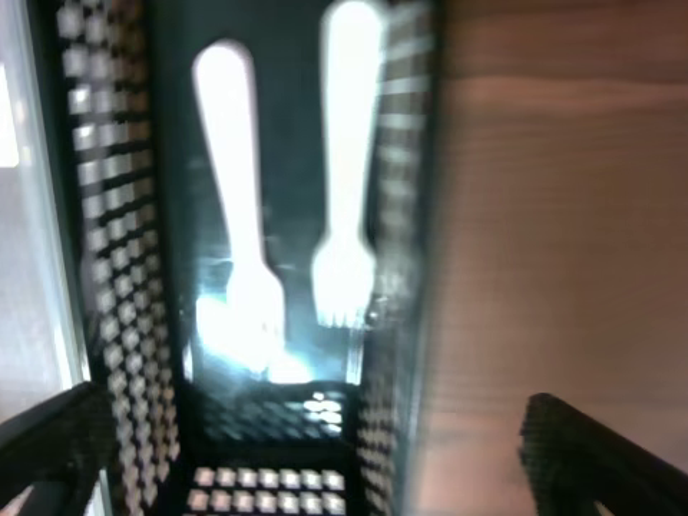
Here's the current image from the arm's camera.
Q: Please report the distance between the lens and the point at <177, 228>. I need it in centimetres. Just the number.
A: 22.9
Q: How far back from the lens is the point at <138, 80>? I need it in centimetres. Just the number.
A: 19.0
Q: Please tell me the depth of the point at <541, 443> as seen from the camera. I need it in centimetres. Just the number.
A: 9.1
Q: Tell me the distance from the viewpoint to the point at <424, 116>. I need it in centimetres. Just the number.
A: 15.6
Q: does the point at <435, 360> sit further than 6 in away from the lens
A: Yes.
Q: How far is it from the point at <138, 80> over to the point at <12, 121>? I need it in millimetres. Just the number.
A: 78
